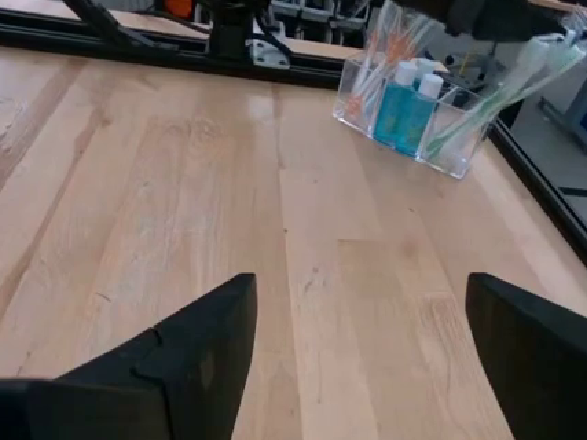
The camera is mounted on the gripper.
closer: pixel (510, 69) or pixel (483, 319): Pixel (483, 319).
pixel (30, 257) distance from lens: 32.3 cm.
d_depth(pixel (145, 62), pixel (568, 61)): 17.7 cm.
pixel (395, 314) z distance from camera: 33.8 cm.
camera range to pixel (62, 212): 36.1 cm.
